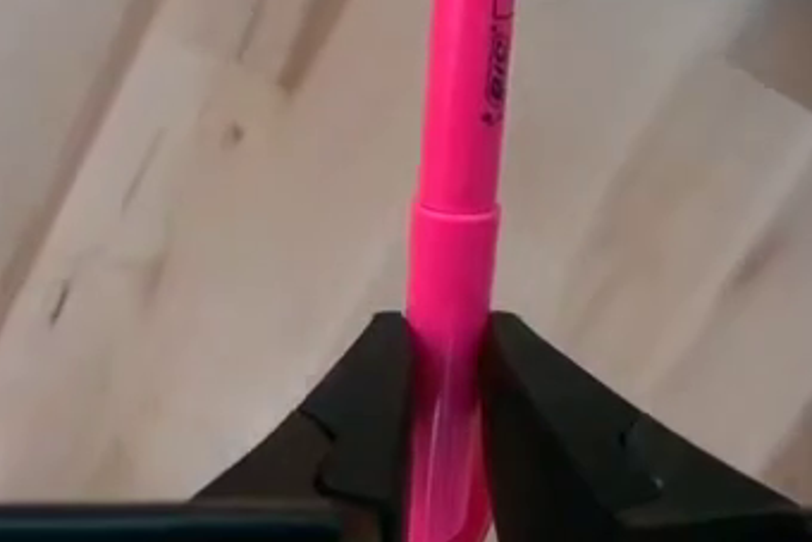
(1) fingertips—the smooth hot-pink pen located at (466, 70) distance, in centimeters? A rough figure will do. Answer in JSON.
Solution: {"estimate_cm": 4}
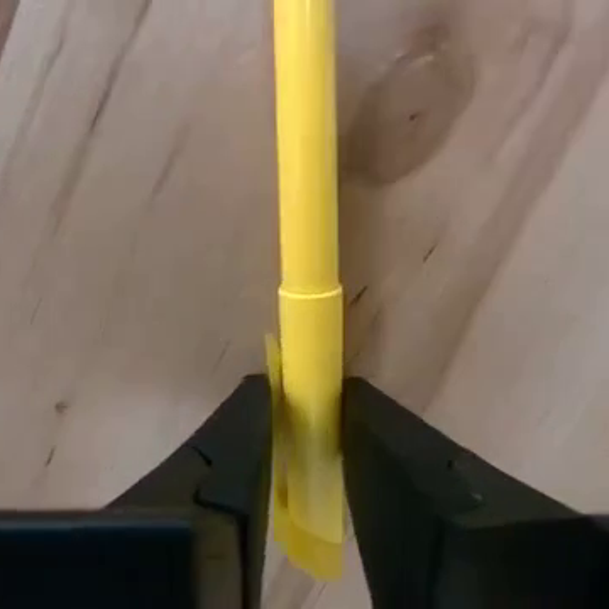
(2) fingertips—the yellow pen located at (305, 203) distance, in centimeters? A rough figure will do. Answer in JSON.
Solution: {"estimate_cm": 4}
